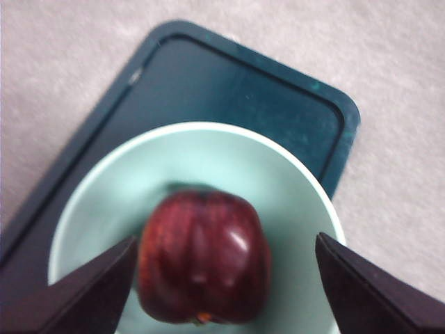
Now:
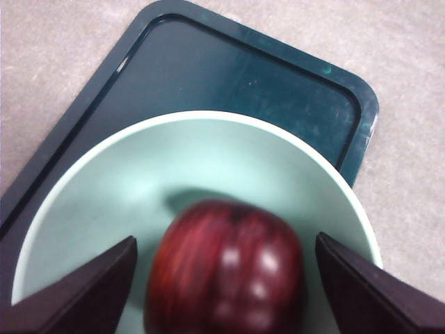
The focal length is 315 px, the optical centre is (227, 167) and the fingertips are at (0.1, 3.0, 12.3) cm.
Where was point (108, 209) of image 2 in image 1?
[121, 207]
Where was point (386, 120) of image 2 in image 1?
[367, 130]
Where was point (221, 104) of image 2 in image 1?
[220, 115]
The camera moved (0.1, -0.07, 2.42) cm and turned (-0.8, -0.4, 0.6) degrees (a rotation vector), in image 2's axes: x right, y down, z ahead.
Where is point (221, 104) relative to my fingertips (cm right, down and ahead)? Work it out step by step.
In image 1: (220, 115)
Lens distortion: small
Without the rotation = (220, 115) rotated by (0.8, 0.4, -0.6) degrees = (222, 111)
Shift in y = 111 - 104 = 7 px, too small to triangulate
Depth ≈ 19.2 cm
Right of the camera = (x - centre x) × depth / focal length = (221 - 227) × 19.2 / 315 = -0.4 cm
Down from the camera = (y - centre y) × depth / focal length = (104 - 167) × 19.2 / 315 = -3.8 cm
From the fingertips = (right, down, depth) - fingertips = (-0.4, -3.8, 19.2) - (0.1, 3.0, 12.3) = (-0.5, -6.8, 6.9) cm
Between the fingers? no
